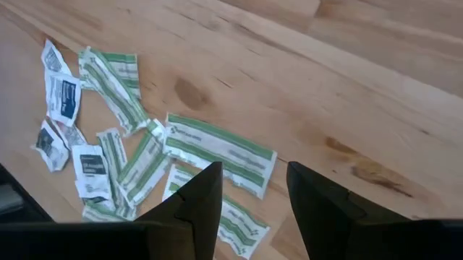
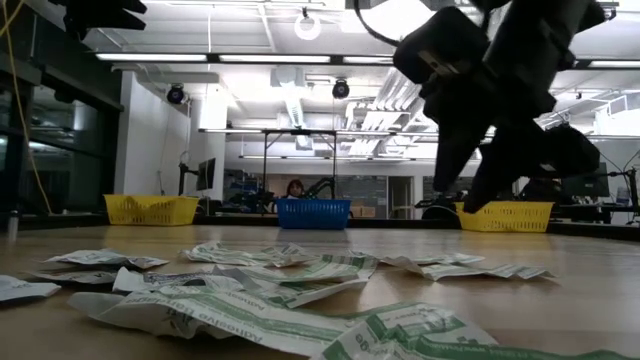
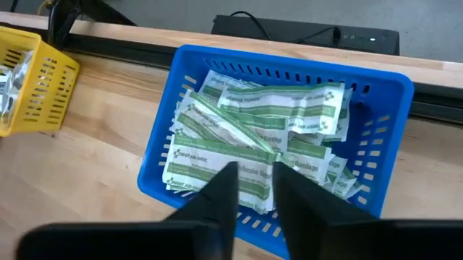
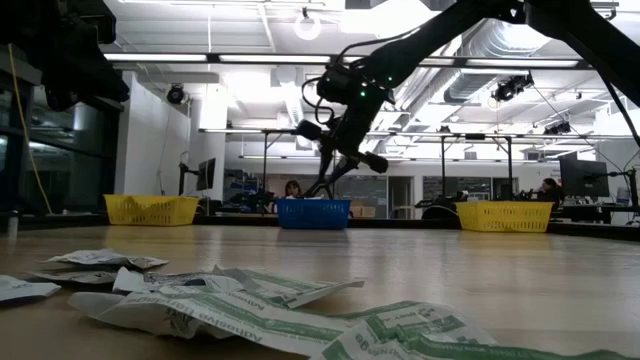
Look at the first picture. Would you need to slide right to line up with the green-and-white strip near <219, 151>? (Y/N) N
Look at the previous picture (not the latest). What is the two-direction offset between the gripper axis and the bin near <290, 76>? Right 2.6 centimetres and up 3.5 centimetres
